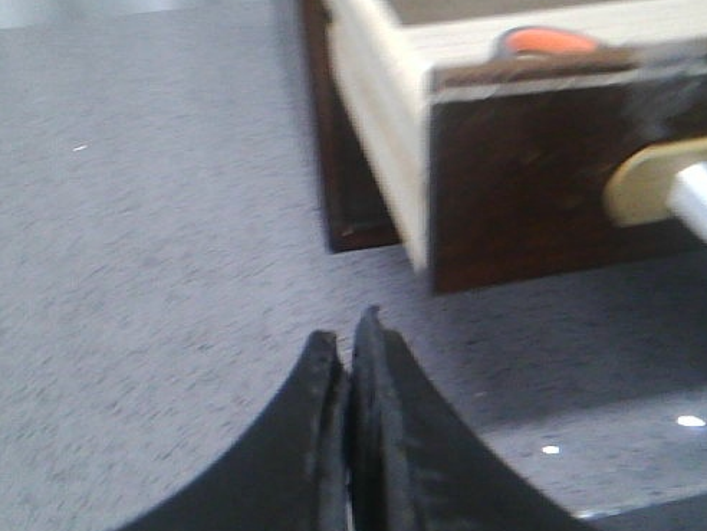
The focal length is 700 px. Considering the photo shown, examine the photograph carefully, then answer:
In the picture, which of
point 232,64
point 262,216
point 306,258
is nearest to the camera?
point 306,258

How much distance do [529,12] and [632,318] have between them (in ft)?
0.55

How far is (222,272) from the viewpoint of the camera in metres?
0.41

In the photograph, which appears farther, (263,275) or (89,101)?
(89,101)

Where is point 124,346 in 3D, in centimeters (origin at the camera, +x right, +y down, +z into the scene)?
(-11.8, 4.1, 36.8)

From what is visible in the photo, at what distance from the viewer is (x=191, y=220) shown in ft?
1.47

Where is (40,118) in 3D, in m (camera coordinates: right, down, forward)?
(-0.252, -0.118, 0.567)

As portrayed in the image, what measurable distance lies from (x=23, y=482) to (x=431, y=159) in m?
0.24

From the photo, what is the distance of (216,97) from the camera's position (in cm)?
57.8

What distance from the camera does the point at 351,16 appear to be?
0.28m

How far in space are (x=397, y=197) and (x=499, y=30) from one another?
0.15 metres

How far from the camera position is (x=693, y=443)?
0.31m

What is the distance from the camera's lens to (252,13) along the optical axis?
0.72 meters

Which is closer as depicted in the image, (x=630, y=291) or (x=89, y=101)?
(x=630, y=291)

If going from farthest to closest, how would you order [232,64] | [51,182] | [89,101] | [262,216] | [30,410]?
1. [232,64]
2. [89,101]
3. [51,182]
4. [262,216]
5. [30,410]

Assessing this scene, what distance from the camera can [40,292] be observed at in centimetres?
40.4

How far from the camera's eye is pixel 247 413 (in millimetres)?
332

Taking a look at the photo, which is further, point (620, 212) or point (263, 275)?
point (263, 275)

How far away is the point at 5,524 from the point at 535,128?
0.860ft

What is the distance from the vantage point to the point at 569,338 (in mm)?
356

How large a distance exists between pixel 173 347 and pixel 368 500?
11.40 inches

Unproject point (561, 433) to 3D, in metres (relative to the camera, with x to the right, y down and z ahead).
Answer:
(0.091, 0.073, 0.315)

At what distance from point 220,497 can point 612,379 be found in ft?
0.98
